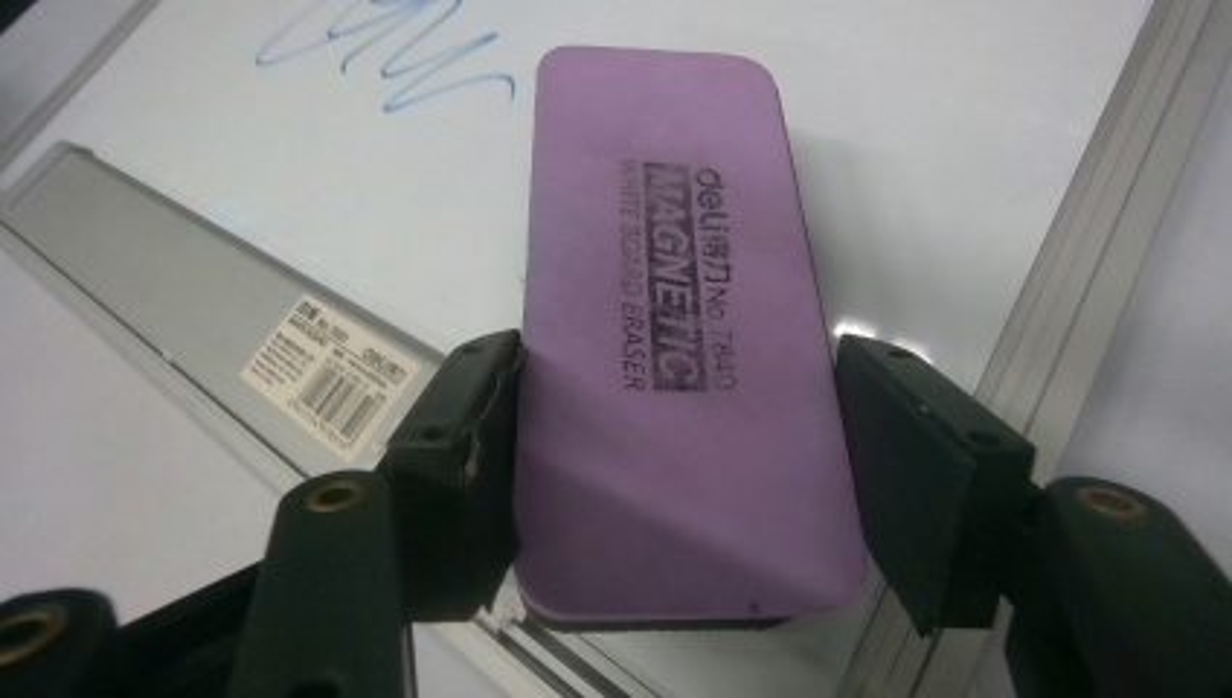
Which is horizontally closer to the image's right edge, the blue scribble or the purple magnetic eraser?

The purple magnetic eraser

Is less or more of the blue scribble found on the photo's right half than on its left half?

Less

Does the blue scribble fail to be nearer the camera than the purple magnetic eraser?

Yes

